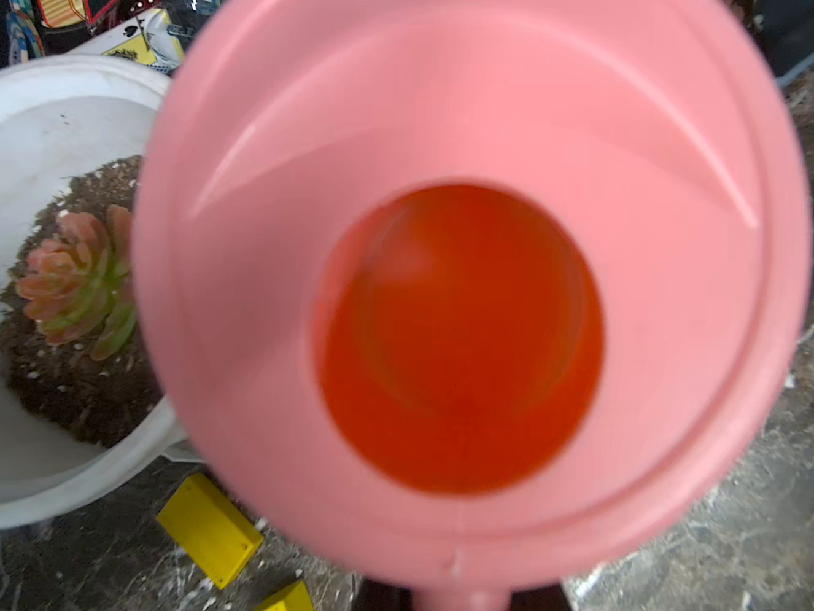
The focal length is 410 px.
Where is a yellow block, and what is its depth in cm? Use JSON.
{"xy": [203, 521], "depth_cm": 25.2}
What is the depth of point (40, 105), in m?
0.177
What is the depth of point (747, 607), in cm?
23.5
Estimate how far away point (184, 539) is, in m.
0.250
